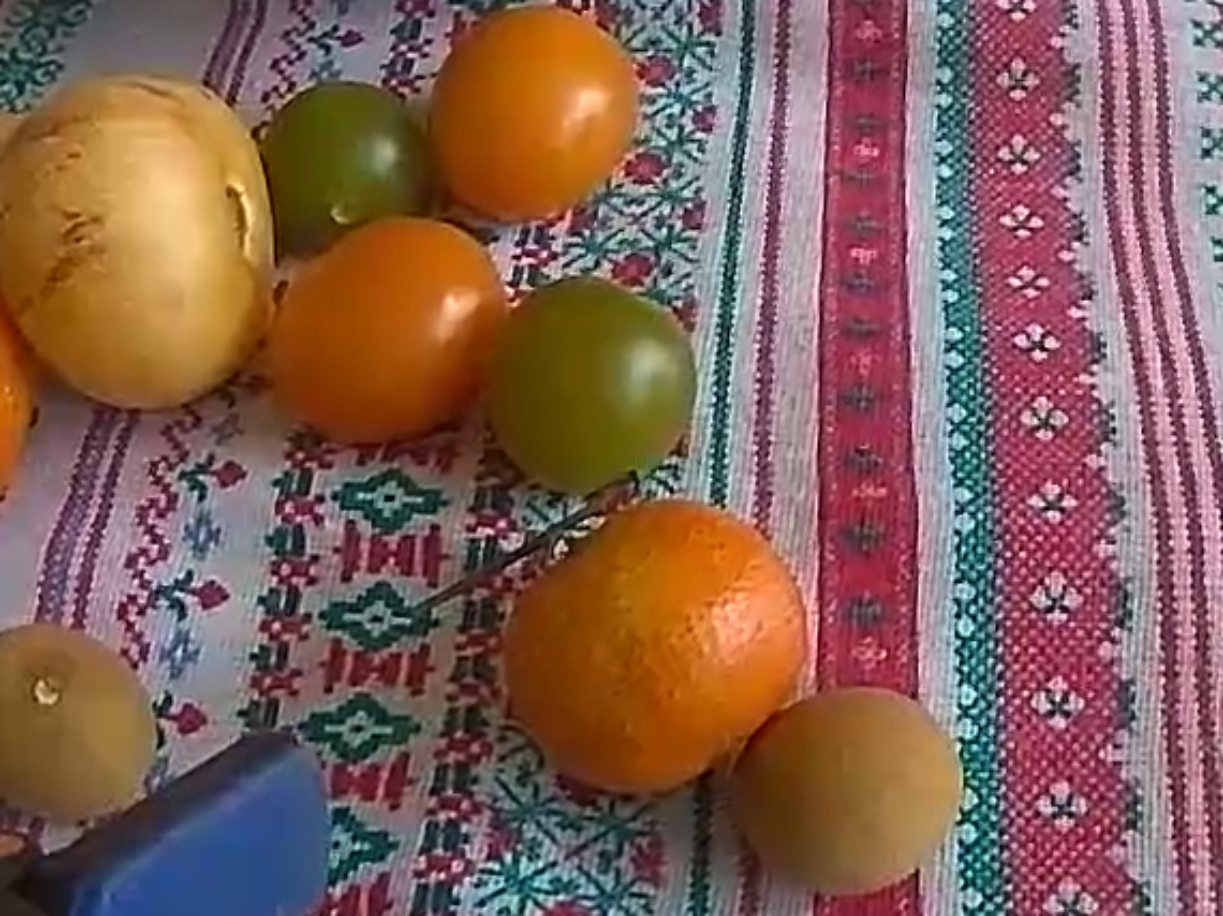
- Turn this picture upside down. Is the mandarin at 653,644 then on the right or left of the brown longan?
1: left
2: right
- 2
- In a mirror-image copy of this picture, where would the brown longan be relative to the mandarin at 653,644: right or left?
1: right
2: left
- 2
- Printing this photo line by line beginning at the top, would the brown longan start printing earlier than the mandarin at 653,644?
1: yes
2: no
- 2
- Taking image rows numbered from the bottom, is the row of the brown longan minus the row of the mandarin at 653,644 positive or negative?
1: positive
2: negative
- 2
